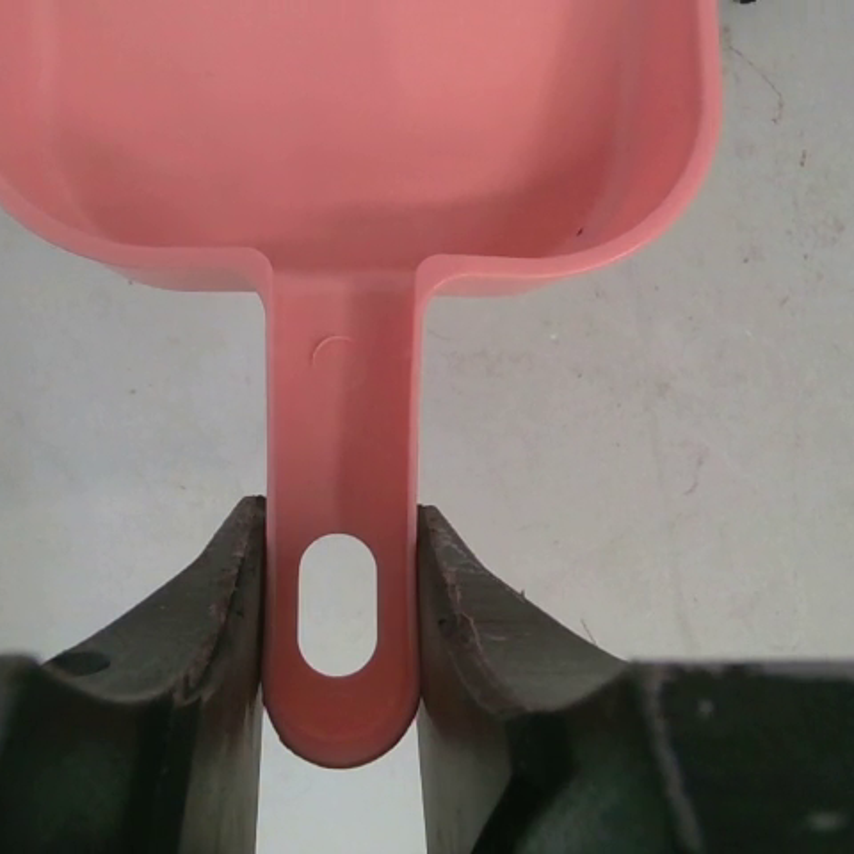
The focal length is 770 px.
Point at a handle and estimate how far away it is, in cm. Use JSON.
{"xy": [342, 321], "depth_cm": 12.4}
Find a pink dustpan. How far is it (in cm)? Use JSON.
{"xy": [342, 155], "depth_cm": 15.8}
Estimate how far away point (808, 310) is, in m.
0.269
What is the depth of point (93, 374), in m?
0.261
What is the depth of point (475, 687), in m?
0.070
